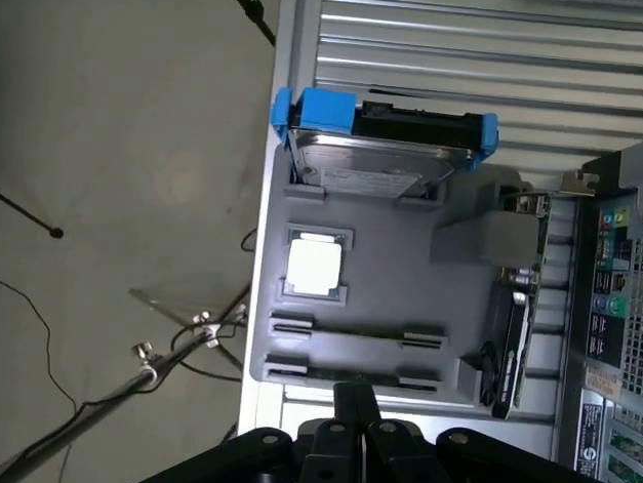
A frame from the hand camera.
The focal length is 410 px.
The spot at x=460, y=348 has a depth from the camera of 344 mm.
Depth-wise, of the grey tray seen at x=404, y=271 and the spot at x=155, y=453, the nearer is the grey tray seen at x=404, y=271.
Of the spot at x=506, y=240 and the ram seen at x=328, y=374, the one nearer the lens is the spot at x=506, y=240.
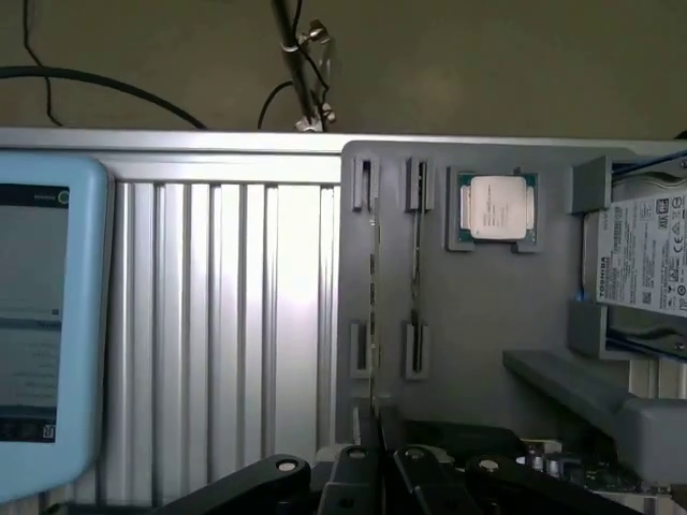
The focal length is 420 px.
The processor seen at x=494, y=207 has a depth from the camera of 280 mm.
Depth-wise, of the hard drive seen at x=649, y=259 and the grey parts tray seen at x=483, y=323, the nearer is the hard drive.
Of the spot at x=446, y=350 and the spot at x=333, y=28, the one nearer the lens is the spot at x=446, y=350.
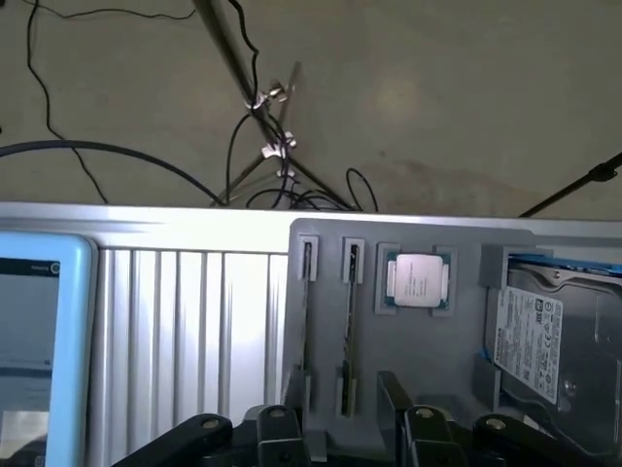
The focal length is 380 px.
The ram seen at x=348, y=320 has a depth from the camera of 314 mm.
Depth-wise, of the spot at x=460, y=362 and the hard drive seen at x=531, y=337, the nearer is the hard drive seen at x=531, y=337.
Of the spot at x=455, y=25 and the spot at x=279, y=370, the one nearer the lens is the spot at x=279, y=370.
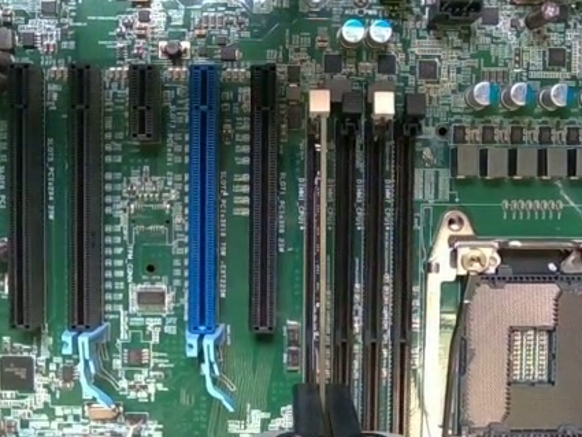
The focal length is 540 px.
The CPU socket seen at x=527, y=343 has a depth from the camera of 195 mm.
